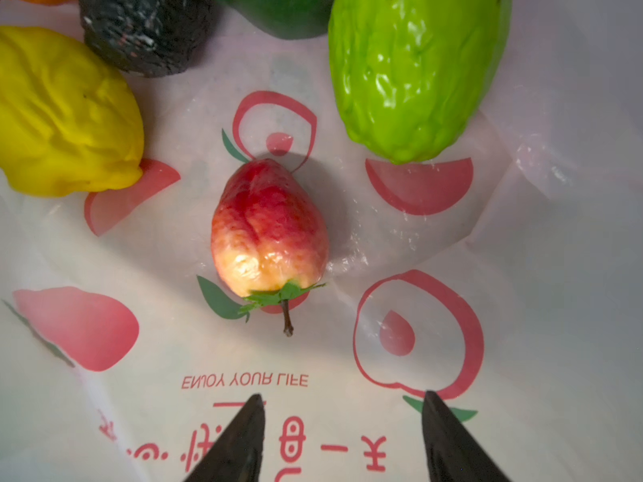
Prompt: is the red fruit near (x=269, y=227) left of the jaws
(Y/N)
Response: Y

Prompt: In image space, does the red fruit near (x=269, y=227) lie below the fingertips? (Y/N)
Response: N

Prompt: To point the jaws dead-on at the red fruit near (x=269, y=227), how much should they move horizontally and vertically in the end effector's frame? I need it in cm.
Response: Left by 3.2 centimeters, up by 3.9 centimeters

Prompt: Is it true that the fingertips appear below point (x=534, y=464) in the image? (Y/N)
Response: N

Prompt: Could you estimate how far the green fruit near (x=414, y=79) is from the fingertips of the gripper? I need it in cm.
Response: Approximately 10.9 centimeters

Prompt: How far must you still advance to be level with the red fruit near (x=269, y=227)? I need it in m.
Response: Approximately 0.055 meters

